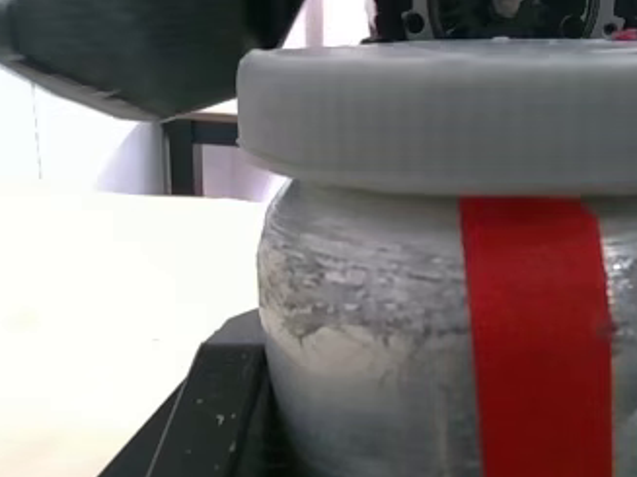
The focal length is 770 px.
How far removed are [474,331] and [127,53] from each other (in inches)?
2.32

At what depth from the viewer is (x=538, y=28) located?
13.9cm

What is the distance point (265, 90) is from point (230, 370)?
1.07 inches

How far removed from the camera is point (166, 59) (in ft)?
0.345

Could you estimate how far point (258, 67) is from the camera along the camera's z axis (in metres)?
0.066

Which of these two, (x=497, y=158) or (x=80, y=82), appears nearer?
(x=497, y=158)

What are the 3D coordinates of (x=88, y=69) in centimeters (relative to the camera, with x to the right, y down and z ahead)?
(-2.5, -1.8, 8.9)

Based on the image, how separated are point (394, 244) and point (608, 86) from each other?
2.0 centimetres

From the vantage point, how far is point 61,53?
0.084 metres

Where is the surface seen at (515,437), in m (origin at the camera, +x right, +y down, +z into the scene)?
(0.015, 0.015, 0.058)

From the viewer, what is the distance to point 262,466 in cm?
7.0

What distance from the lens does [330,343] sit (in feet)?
0.208

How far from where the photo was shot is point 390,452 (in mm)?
62

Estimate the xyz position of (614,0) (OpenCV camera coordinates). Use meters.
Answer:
(0.052, -0.042, 0.132)

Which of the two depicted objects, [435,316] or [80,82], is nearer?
[435,316]

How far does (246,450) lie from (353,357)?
0.014 meters

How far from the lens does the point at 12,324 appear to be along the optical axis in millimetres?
439

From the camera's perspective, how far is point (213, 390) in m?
0.073

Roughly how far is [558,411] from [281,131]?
0.103ft
